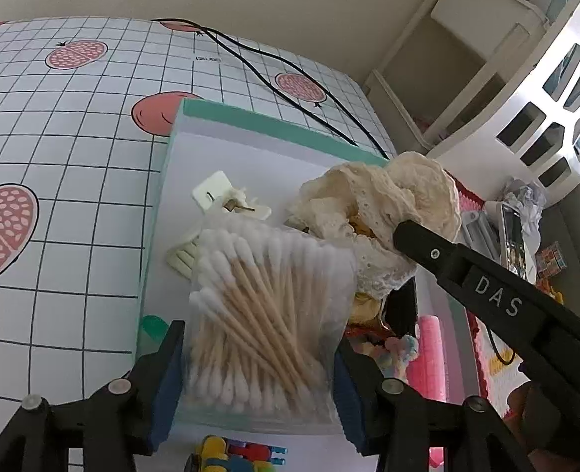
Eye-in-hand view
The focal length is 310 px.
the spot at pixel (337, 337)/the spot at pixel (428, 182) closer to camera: spot at pixel (337, 337)
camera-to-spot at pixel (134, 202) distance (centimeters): 16.8
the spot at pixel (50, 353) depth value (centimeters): 10.5
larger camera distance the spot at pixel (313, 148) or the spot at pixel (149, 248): spot at pixel (313, 148)
